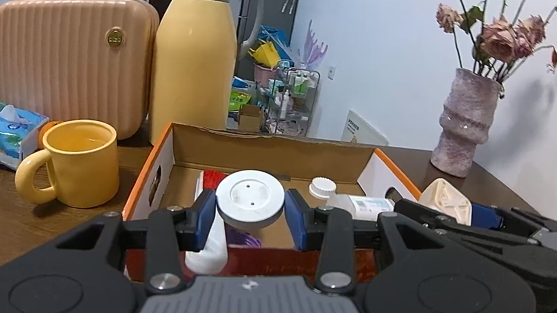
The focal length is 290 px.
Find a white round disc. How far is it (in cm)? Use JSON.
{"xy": [251, 200], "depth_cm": 15.0}
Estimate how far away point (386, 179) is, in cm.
39.4
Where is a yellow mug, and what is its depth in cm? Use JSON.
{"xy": [77, 163], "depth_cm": 27.3}
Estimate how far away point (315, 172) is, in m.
0.451
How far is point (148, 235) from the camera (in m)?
0.081
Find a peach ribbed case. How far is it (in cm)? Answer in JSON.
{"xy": [73, 63], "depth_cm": 38.6}
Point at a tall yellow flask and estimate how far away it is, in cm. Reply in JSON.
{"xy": [194, 59], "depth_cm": 42.4}
